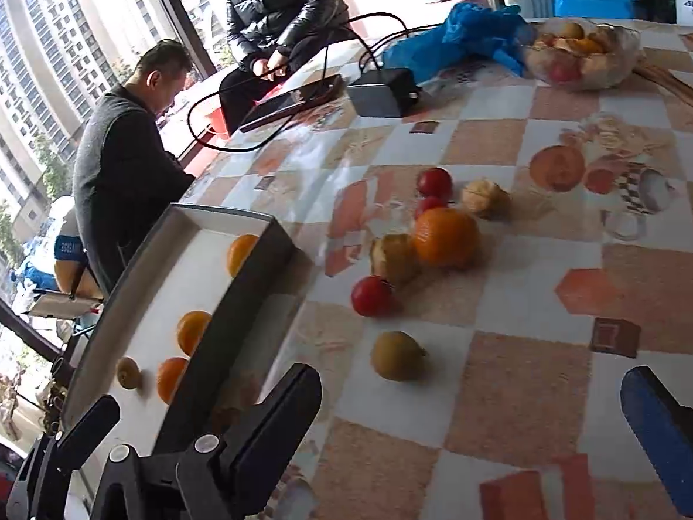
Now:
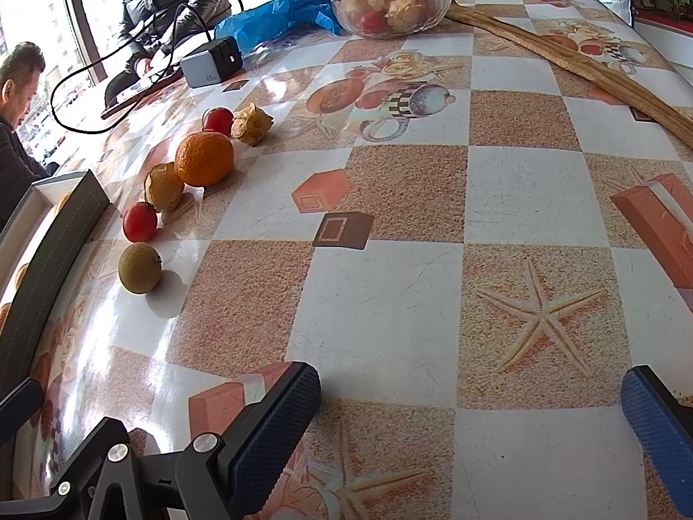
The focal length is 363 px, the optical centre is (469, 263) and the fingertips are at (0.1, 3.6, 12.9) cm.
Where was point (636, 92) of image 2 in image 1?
out of view
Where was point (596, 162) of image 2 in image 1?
out of view
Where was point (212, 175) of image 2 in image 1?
[462, 257]
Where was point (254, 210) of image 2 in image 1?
[516, 303]
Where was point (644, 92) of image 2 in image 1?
out of view
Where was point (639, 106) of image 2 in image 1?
out of view
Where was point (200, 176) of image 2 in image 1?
[450, 258]
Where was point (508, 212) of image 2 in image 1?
out of view
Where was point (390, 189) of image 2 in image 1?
[648, 299]
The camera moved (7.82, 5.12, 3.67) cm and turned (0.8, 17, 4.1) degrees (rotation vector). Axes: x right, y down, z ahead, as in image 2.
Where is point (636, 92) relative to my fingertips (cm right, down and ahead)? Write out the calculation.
Same point in image 1: out of view, so can't triangulate
Estimated depth: about 21.9 cm
Right of the camera: about 11.9 cm
Down from the camera: about -12.2 cm
Offset = (right, down, depth) - fingertips = (11.9, -12.2, 21.9) - (0.1, 3.6, 12.9) = (11.8, -15.8, 9.0) cm
Would the fingertips close on that exact spot? no
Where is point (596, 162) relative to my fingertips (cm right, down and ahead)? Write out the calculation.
Same point in image 1: out of view, so can't triangulate
Estimated depth: about 17.9 cm
Right of the camera: about 6.7 cm
Down from the camera: about -5.3 cm
Offset = (right, down, depth) - fingertips = (6.7, -5.3, 17.9) - (0.1, 3.6, 12.9) = (6.6, -8.9, 5.0) cm
Would the fingertips close on that exact spot? no
